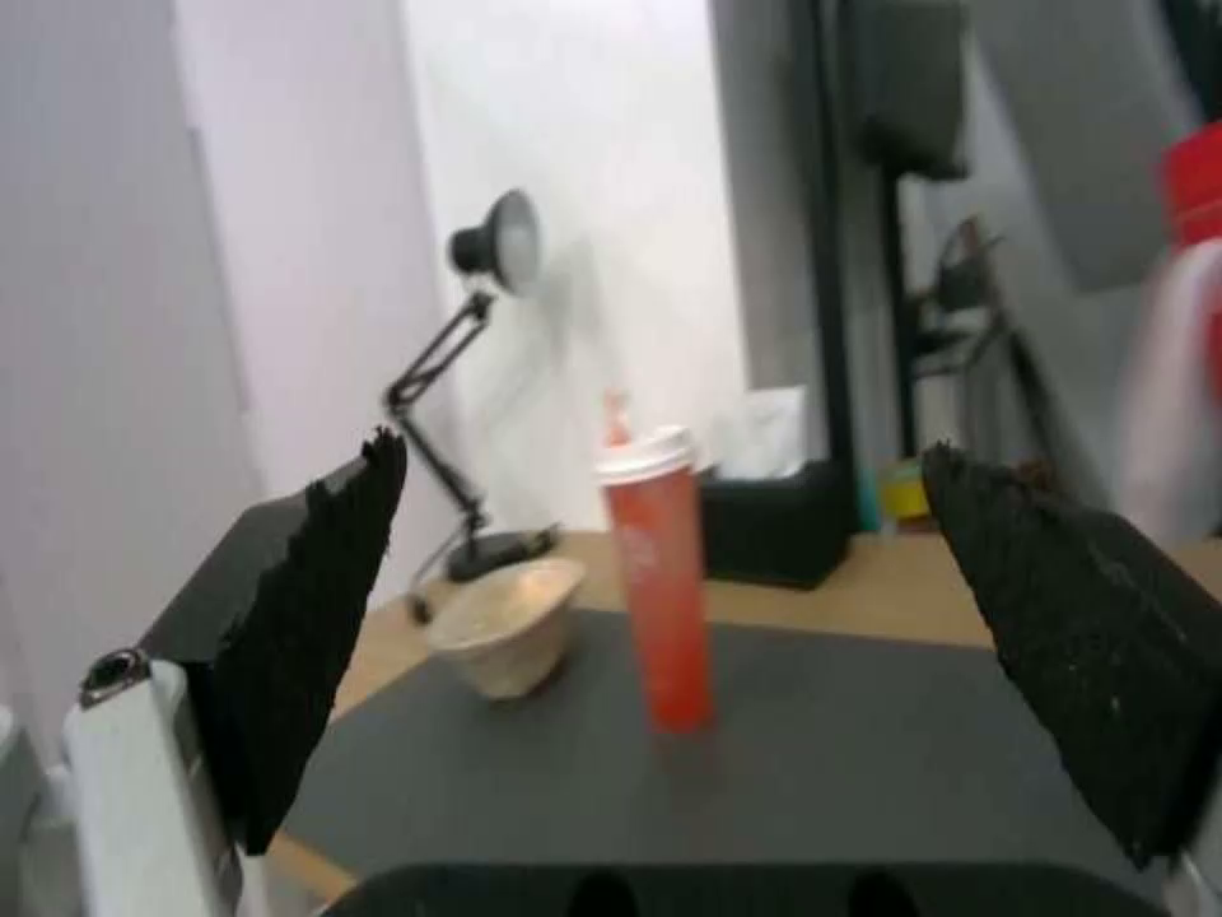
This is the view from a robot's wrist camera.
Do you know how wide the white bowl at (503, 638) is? The width of the white bowl at (503, 638) is 0.177 m.
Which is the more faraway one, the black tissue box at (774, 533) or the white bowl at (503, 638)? Seen from the camera, of the black tissue box at (774, 533) and the white bowl at (503, 638) the further one is the black tissue box.
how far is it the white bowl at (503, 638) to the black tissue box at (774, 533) A straight line from the white bowl at (503, 638) to the black tissue box at (774, 533) would be 0.350 m long.
